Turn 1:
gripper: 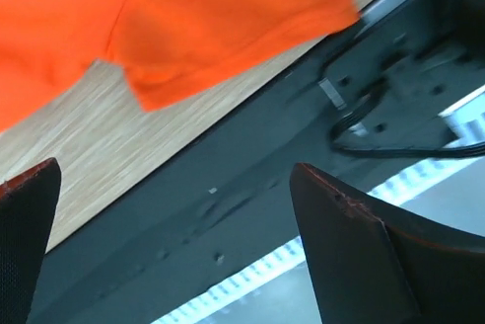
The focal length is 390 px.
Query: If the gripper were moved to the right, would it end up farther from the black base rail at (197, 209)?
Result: No
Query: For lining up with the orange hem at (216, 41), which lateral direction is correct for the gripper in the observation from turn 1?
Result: right
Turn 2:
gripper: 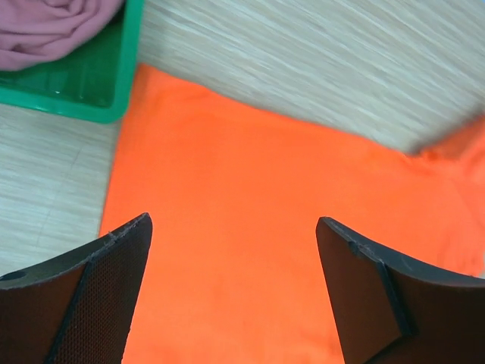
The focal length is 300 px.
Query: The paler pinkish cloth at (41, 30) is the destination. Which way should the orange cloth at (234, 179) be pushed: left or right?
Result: left
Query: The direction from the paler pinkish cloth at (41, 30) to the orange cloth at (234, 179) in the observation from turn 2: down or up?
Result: down
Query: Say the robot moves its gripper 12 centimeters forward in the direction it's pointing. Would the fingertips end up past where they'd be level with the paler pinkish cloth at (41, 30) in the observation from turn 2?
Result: No
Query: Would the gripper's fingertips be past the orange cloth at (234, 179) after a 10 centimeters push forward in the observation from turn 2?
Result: No
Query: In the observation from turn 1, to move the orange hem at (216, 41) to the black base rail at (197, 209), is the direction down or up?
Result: down
